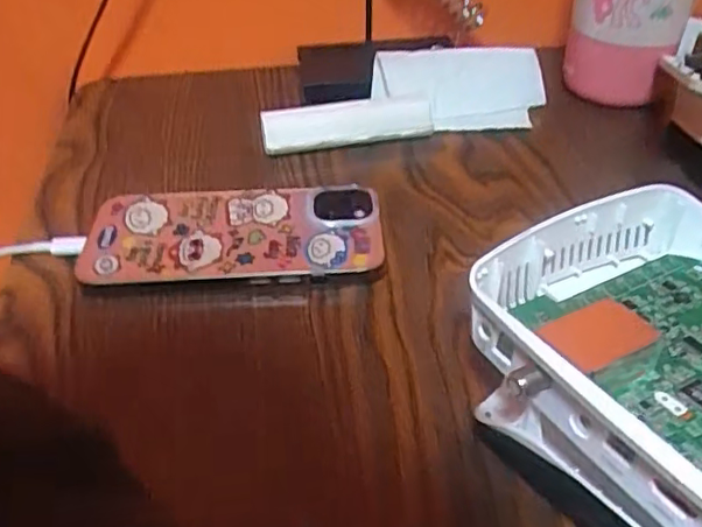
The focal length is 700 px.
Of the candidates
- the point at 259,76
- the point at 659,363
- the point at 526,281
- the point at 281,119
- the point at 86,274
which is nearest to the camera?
the point at 659,363

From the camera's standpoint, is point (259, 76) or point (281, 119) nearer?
point (281, 119)

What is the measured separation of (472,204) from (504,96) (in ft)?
0.311

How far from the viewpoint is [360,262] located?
326 mm

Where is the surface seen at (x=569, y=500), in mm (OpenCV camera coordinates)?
(69, 75, 223)

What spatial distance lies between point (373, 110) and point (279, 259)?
0.137m

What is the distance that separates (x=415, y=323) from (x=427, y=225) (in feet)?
0.220

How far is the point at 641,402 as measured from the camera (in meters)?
0.223

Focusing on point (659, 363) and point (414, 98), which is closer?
point (659, 363)

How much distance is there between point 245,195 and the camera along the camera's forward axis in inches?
14.52

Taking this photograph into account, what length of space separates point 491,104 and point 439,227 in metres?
0.118

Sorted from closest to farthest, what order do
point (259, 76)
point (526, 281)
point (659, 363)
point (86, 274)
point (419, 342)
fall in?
point (659, 363) < point (526, 281) < point (419, 342) < point (86, 274) < point (259, 76)

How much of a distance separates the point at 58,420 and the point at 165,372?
69 mm

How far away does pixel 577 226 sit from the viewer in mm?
271

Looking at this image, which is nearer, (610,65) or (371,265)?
(371,265)

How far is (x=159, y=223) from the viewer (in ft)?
1.175

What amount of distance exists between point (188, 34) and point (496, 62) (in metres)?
0.282

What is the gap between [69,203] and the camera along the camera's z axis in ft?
1.367

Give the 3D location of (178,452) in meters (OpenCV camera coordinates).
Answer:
(-0.077, 0.085, 0.316)

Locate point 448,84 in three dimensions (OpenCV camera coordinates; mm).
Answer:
(58, -108, 422)

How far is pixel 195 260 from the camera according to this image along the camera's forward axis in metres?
0.332

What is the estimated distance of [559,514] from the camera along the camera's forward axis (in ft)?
0.773

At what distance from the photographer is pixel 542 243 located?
266 mm
